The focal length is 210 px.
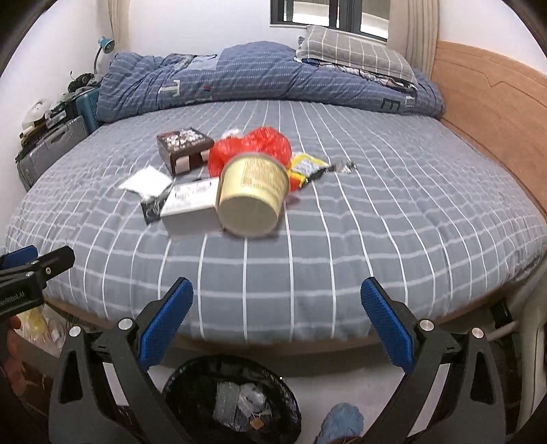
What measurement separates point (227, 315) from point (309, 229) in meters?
0.140

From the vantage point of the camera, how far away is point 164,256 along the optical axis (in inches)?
8.75

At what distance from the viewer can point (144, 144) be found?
49.7cm

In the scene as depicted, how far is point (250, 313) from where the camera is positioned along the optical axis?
0.656 ft

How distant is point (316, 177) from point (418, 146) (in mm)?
448

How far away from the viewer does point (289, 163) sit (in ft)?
1.107

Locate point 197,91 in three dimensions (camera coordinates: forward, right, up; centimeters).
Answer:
(79.5, -38.1, 61.5)

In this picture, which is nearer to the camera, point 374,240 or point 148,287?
point 148,287

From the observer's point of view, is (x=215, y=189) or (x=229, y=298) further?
(x=215, y=189)

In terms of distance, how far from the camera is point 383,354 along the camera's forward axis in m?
0.554

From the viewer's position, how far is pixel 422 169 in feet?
1.321

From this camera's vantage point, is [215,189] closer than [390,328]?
No

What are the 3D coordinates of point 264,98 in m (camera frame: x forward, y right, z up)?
(0.868, -0.068, 0.586)

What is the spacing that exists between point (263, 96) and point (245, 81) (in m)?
0.119

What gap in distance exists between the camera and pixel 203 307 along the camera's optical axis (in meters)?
0.200

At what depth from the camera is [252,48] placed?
2.489 feet

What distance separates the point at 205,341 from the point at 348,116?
83.5 centimetres

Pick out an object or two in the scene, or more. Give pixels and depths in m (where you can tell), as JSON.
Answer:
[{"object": "grey pillow", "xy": [352, 51], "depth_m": 0.746}, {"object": "black-lined bin", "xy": [232, 400]}, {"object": "blue slipper", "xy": [342, 422]}, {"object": "yellow wrapper", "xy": [305, 167], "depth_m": 0.346}, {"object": "cream cup", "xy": [253, 194], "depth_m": 0.201}, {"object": "wooden headboard", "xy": [492, 102]}]
